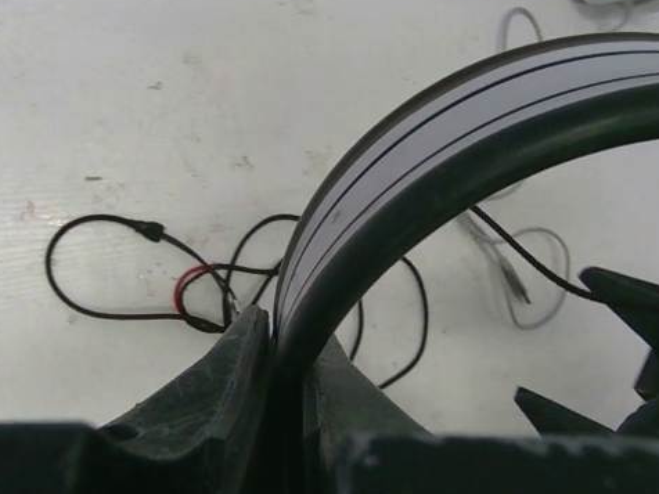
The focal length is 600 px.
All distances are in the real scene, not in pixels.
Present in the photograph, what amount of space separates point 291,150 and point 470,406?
0.304 metres

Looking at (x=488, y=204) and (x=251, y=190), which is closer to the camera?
(x=251, y=190)

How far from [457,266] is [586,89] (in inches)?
20.13

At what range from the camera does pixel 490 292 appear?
0.613 m

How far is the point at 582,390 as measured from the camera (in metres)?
0.654

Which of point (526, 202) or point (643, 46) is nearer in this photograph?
point (643, 46)

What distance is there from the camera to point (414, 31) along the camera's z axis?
0.595 metres

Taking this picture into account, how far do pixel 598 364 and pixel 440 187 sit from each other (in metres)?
0.657

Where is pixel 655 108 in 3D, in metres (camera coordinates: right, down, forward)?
(0.046, -0.019, 0.085)

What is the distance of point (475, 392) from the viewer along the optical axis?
23.47 inches

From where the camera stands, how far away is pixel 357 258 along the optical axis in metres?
0.093

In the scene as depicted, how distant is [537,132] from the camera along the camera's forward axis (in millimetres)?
86

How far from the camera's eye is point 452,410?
0.583 meters

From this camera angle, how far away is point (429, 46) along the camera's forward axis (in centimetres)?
60.1

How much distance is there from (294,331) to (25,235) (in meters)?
0.408

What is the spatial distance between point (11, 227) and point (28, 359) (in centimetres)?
9.9

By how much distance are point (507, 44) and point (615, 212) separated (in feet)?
0.748

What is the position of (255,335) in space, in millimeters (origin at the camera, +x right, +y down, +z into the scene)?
(-15, 18, 118)

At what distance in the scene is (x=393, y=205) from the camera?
9.2cm

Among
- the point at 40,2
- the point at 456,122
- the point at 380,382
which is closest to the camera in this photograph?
the point at 456,122

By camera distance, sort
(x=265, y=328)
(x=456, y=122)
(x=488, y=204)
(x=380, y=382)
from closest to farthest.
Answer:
(x=456, y=122), (x=265, y=328), (x=380, y=382), (x=488, y=204)

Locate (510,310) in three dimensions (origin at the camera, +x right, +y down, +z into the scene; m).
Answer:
(0.185, 0.066, 0.621)

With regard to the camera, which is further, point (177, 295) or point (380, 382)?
point (380, 382)
